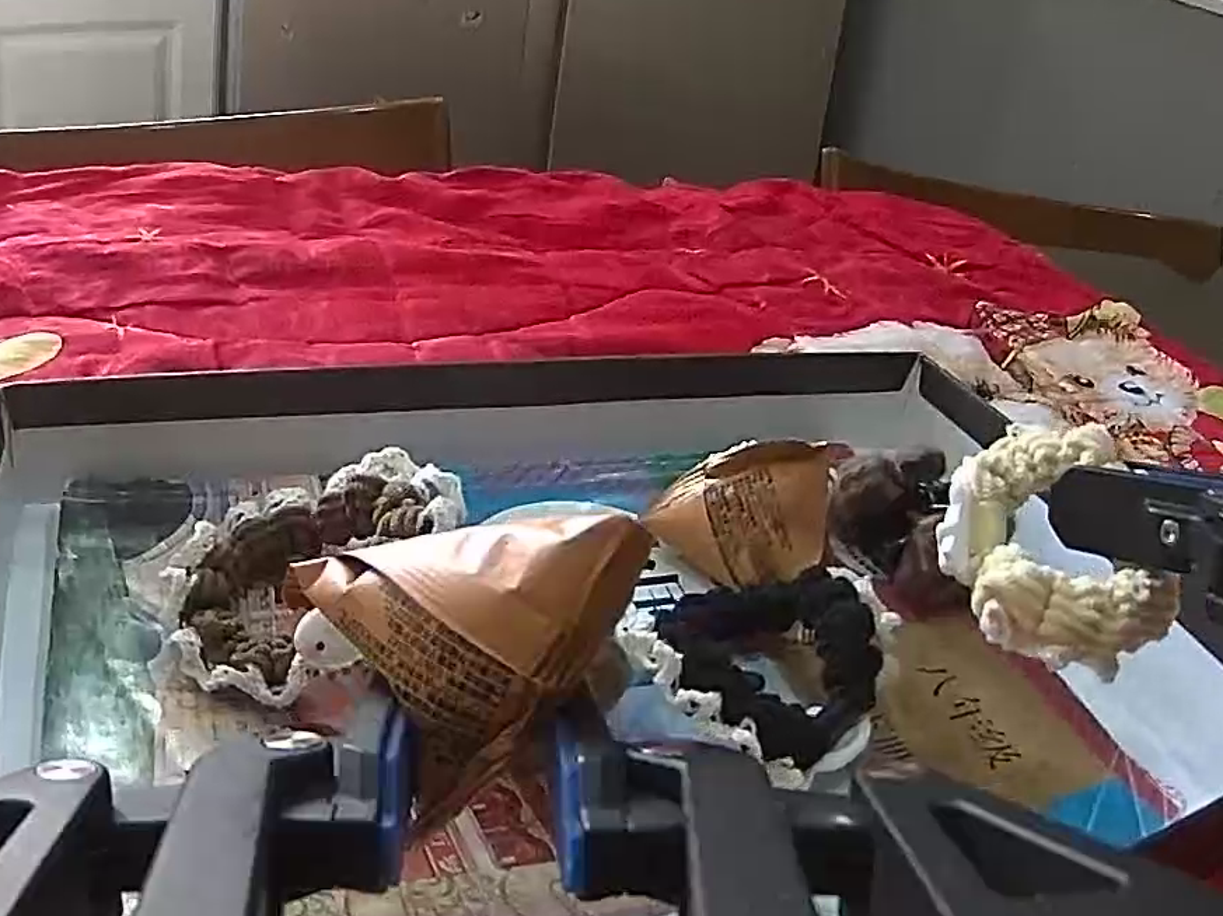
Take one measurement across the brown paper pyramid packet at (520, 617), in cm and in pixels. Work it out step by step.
Actual size ≈ 3.9 cm
Edge pixels: (388, 683), (647, 555)
Size in the image = √((647 - 388)² + (683 - 555)²) = 289 px
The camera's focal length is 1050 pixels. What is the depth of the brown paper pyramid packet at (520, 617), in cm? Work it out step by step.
Distance from the camera = focal length × actual size / size in the image = 1050 × 3.9 / 289 = 14.2 cm
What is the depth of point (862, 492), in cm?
29.3
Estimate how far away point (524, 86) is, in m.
1.419
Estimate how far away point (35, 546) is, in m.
0.263
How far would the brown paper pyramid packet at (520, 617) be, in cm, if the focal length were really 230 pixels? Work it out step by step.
Distance from the camera = focal length × actual size / size in the image = 230 × 3.9 / 289 = 3.1 cm
